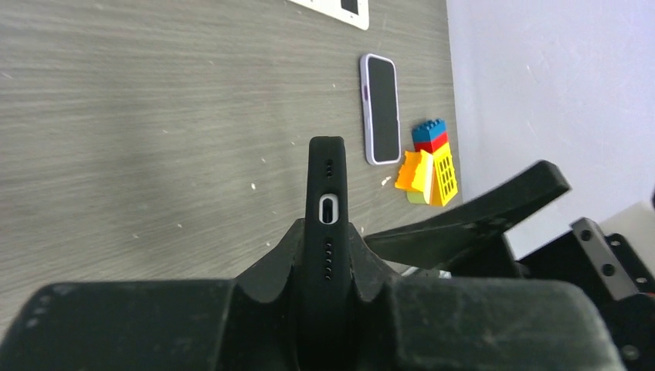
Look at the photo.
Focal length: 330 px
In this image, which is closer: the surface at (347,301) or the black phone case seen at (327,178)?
The surface at (347,301).
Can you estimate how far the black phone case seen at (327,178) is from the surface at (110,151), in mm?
approx 212mm
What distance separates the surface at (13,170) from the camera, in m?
About 0.205m.
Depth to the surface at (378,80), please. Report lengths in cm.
I'd estimate 46.9cm.
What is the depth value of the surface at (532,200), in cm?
Its depth is about 18.2cm.
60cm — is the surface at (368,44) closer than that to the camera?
Yes
